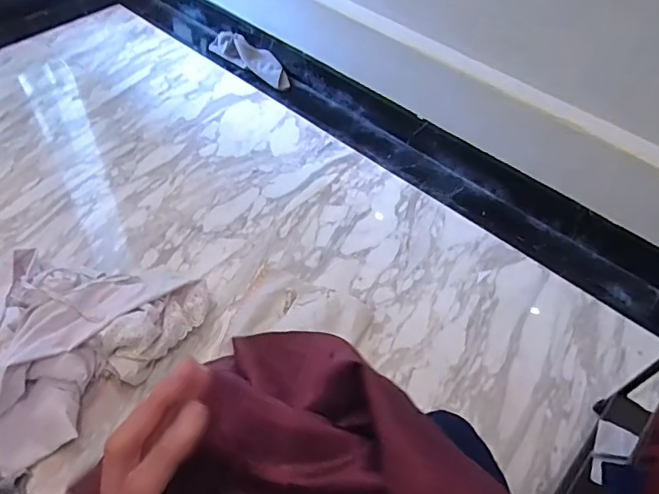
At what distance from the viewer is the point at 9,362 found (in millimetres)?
932

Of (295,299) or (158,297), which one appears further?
(295,299)

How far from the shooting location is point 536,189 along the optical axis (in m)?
1.466

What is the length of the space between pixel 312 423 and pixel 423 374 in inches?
37.01

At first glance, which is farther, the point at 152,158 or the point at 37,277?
the point at 152,158

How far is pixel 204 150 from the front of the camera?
1.500 m

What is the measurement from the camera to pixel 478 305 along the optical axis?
50.25 inches

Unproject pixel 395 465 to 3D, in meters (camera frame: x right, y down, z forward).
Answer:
(0.029, 0.098, 0.233)

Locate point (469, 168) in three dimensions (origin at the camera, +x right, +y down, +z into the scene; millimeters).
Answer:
(402, -226, 1517)

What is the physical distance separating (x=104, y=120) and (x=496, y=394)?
132.6cm

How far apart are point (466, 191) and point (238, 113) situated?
0.730 metres

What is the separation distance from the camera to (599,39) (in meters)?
1.438

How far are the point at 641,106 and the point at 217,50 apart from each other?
1272 mm

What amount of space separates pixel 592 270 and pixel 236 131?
106.0 centimetres

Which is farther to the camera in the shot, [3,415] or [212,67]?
[212,67]

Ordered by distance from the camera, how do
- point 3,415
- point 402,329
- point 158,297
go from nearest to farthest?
1. point 3,415
2. point 158,297
3. point 402,329

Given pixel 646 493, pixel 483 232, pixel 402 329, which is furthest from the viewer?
pixel 483 232

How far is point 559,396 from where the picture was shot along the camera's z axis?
115.0 cm

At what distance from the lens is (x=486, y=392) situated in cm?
113.6

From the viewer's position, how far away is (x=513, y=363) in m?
1.188

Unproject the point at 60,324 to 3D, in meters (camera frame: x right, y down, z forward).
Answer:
(-0.543, 0.157, 1.014)

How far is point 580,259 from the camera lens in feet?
4.570

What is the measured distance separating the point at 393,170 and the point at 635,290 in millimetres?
693
